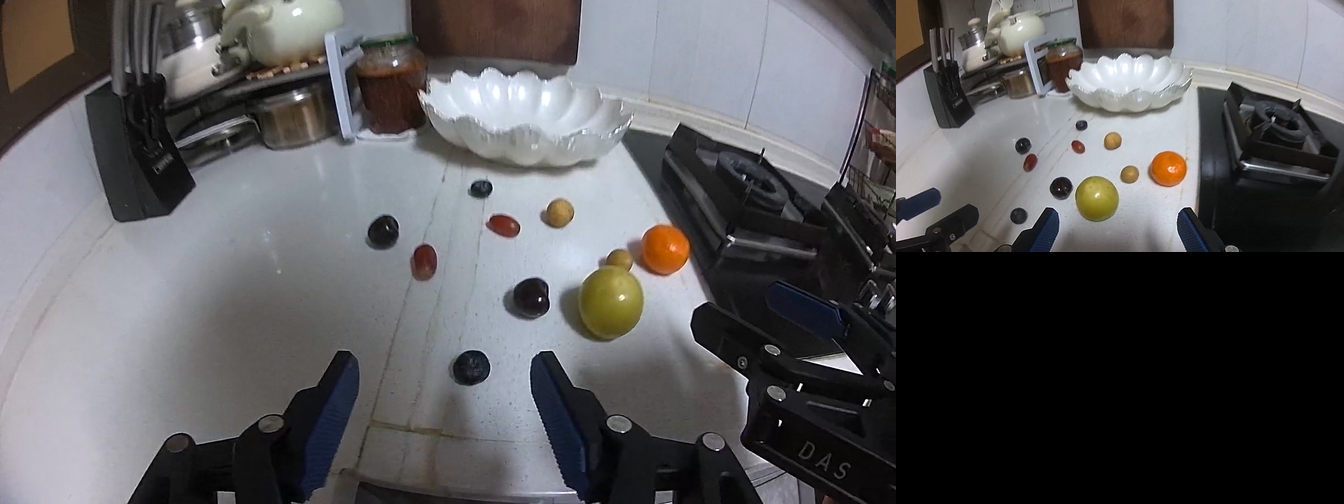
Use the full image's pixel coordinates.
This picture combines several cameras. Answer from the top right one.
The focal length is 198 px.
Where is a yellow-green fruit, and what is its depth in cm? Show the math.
Pixel: (1097, 198)
Edges: (1091, 176), (1102, 221)
Apparent size = √((1102 − 1091)² + (221 − 176)²) = 46 px
Real size ≈ 4.9 cm
Depth = focal length × real size / apparent size = 198 × 4.9 / 46 = 21.1 cm
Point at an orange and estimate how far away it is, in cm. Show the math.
Pixel: (1168, 167)
Edges: (1151, 161), (1184, 177)
Apparent size = √((1184 − 1151)² + (177 − 161)²) = 37 px
Real size ≈ 4.5 cm
Depth = focal length × real size / apparent size = 198 × 4.5 / 37 = 24.1 cm
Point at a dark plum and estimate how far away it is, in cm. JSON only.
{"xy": [1061, 187], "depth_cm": 23.1}
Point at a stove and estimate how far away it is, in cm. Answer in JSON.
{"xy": [1279, 140], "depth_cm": 23.5}
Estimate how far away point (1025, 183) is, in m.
0.268
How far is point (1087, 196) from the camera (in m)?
0.196
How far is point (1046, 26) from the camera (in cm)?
53.0
